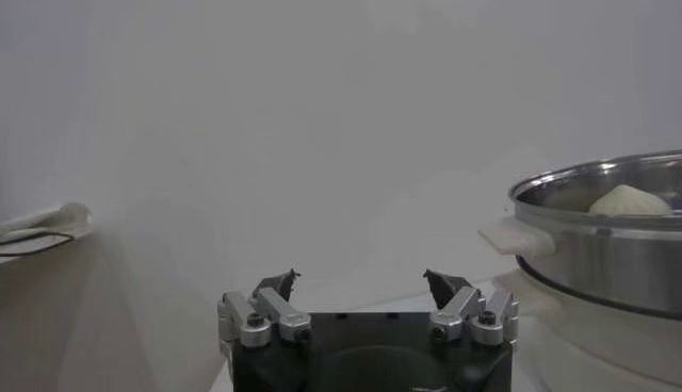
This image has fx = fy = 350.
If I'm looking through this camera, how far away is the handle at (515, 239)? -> 32.8 cm
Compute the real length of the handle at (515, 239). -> 7.4 cm
